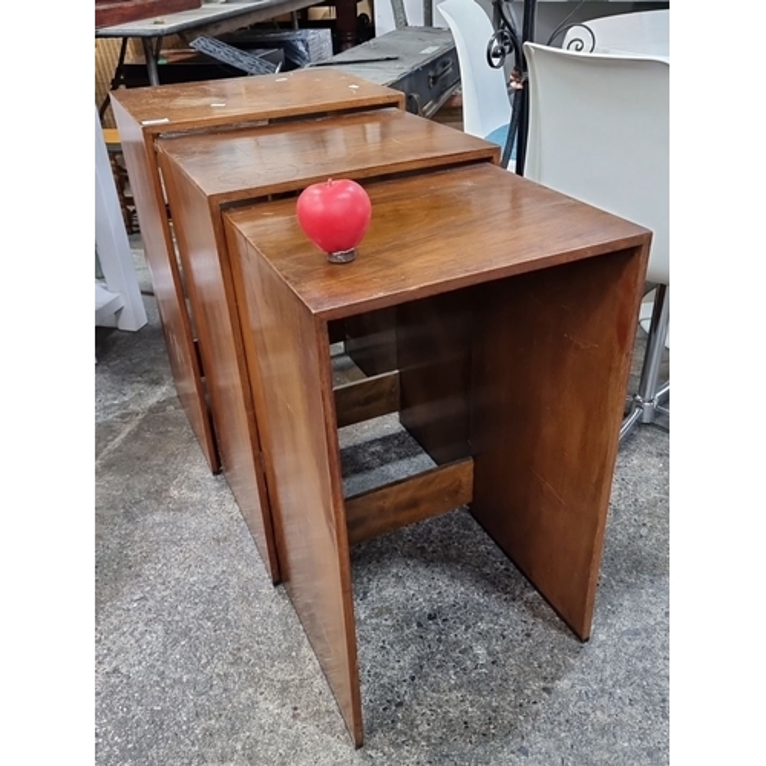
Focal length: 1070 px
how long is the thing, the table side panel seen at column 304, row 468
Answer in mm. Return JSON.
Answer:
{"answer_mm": 588}
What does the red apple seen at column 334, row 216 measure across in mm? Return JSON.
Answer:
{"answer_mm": 76}
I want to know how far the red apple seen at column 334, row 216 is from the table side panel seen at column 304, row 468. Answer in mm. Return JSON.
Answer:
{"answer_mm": 294}
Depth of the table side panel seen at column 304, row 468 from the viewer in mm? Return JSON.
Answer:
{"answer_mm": 1164}
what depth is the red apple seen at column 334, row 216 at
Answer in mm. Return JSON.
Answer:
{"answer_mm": 1014}
